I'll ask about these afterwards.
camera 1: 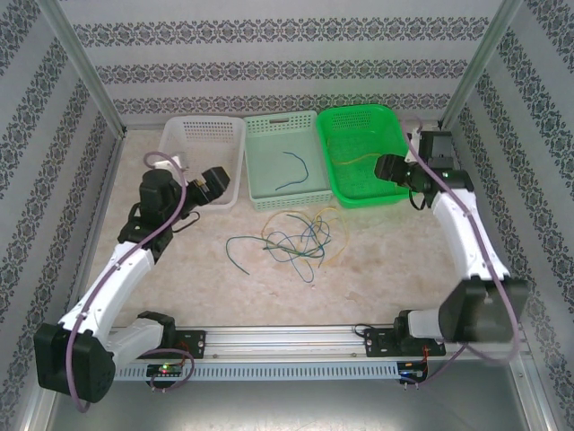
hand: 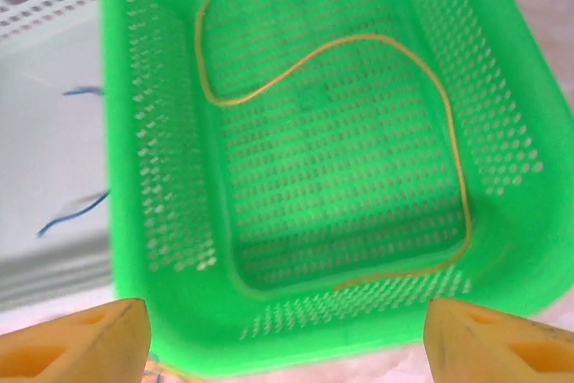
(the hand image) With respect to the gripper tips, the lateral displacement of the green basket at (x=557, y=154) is 13 cm to the right.
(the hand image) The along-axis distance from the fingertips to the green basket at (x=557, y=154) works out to 10 cm.
